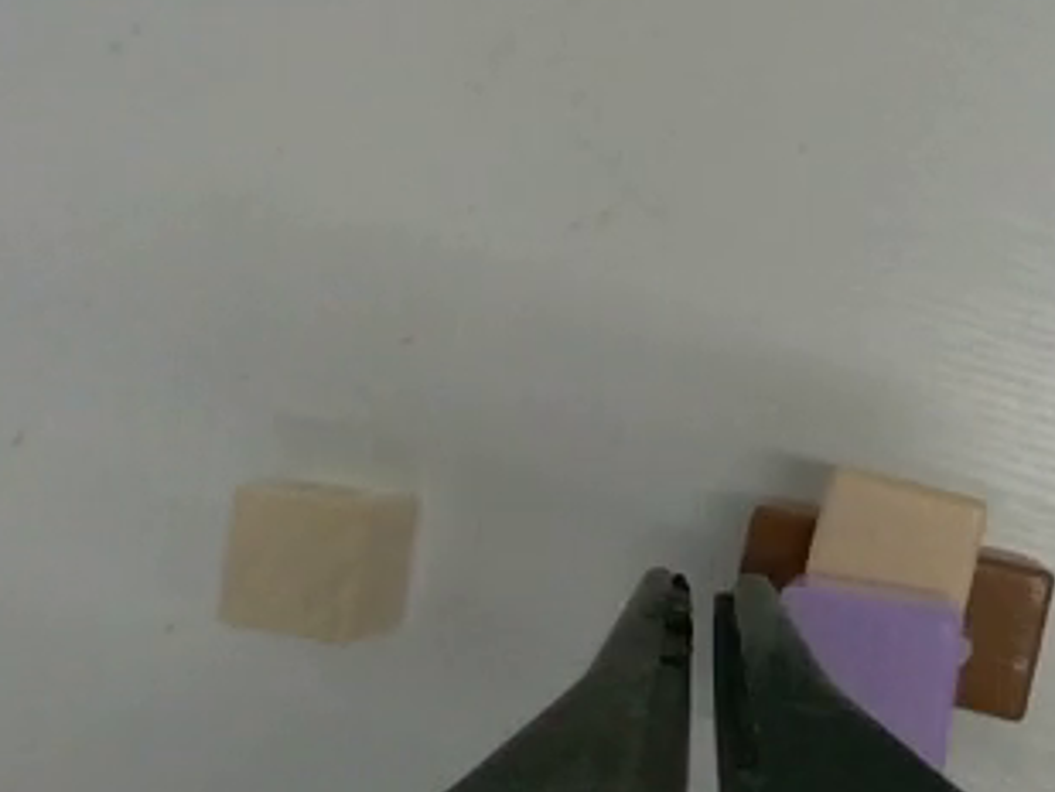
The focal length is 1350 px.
Q1. Supposing the image were spun a quarter turn four times, would the light tan block at (315,568) lie to the right or left of the purple cube at (885,646)?
A1. left

Q2. Suppose the dark brown block at (1008,612) stays put and the light tan block at (315,568) is blown toward it. Would the light tan block at (315,568) drift to the right in the photo?
A2. yes

